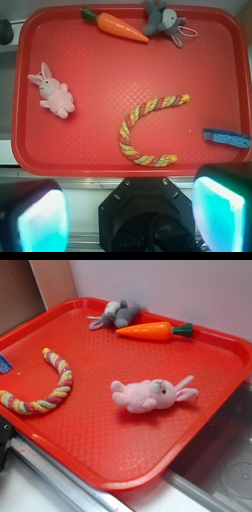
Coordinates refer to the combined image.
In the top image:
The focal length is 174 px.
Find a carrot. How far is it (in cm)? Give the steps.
Position in the image: (115, 26)
Edges: (81, 10), (147, 41)
Size in the image = √((147 − 81)² + (41 − 10)²) = 73 px
Real size ≈ 13.3 cm
Distance from the camera = focal length × real size / size in the image = 174 × 13.3 / 73 = 31.7 cm
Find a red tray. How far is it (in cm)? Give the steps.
Position in the image: (129, 63)
Edges: (14, 90), (251, 91)
Size in the image = √((251 − 14)² + (91 − 90)²) = 237 px
Real size ≈ 42.6 cm
Distance from the camera = focal length × real size / size in the image = 174 × 42.6 / 237 = 31.3 cm
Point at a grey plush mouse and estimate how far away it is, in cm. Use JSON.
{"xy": [161, 20], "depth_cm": 30.3}
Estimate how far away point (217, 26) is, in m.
0.325
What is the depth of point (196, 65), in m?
0.318
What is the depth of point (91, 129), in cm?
30.5
